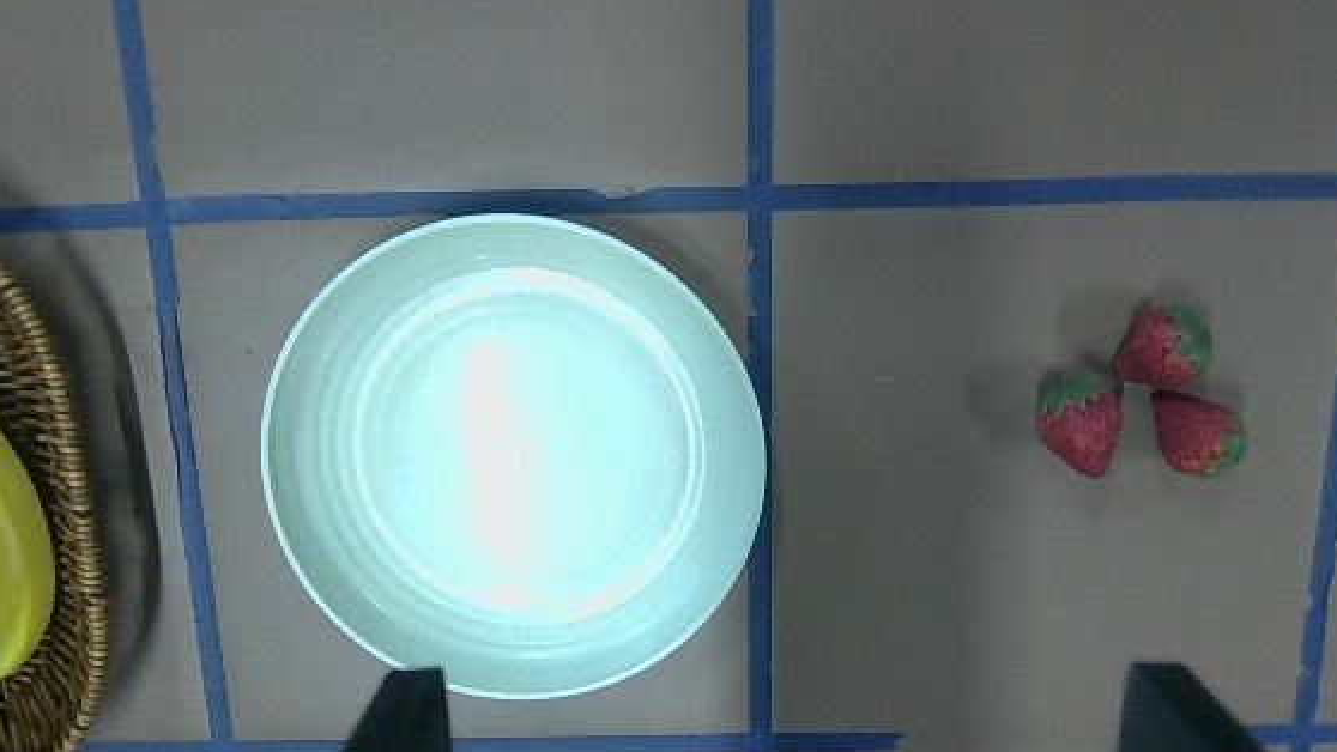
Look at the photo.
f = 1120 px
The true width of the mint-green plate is 7.8 inches.
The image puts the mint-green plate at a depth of 18.0 inches.
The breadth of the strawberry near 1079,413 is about 1.2 inches.
